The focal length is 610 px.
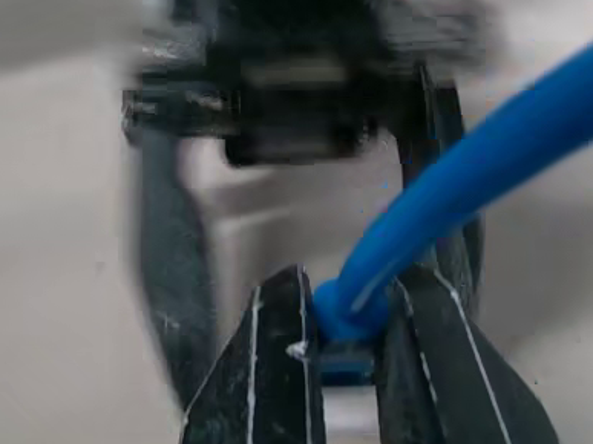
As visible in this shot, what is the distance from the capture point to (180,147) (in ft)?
0.430

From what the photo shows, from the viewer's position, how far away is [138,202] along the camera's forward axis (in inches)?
4.92

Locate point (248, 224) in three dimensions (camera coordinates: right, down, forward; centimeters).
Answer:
(-1.3, 0.1, 16.1)

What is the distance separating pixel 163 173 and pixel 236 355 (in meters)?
0.063

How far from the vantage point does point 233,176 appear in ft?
0.561

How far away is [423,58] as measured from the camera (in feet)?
0.395

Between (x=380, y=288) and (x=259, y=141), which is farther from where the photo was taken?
(x=259, y=141)

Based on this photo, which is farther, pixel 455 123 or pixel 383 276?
pixel 455 123

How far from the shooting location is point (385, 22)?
4.64 inches

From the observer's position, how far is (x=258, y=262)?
0.502ft

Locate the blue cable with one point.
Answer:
(535, 138)

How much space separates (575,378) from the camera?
0.133 m

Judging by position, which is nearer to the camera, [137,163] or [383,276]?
[383,276]

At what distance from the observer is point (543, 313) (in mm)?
140

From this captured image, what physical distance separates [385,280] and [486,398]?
0.017 metres

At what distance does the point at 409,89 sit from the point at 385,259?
2.70 inches

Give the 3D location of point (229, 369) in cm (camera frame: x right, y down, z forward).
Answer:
(-0.8, 1.7, 7.0)

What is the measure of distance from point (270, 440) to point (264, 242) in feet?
0.320
